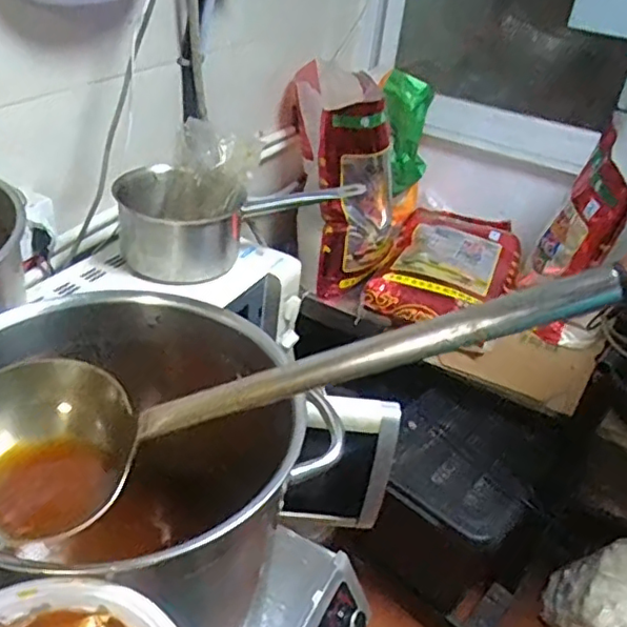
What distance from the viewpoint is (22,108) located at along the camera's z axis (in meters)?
1.02

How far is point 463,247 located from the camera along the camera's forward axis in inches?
76.35

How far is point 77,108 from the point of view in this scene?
3.656 ft

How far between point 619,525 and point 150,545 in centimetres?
145.2

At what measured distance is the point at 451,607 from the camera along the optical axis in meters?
1.58

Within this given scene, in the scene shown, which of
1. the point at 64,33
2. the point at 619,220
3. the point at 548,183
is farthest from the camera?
the point at 548,183

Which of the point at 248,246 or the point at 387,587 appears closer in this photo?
the point at 248,246

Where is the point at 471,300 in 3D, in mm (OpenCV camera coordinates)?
(422, -35, 1721)

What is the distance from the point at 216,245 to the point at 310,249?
77.4cm

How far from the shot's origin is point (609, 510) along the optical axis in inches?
68.62

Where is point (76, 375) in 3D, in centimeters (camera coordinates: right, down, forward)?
(-15.8, 4.1, 43.1)

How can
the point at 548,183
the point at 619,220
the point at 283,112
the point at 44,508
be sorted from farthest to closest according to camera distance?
1. the point at 548,183
2. the point at 283,112
3. the point at 619,220
4. the point at 44,508

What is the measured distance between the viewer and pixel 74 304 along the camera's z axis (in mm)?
626

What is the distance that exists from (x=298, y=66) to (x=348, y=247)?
481 mm

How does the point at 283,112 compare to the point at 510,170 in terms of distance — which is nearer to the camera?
the point at 283,112

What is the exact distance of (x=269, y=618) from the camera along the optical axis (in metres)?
0.69

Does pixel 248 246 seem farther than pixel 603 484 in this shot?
No

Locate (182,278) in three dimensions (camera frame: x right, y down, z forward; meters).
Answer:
(-0.210, -0.057, 1.037)

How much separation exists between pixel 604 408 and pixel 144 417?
4.699ft

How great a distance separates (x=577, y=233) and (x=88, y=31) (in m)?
1.19

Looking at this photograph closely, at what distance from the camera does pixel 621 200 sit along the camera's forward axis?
4.787ft

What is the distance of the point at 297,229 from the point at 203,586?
4.010 feet

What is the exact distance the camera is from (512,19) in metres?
1.81
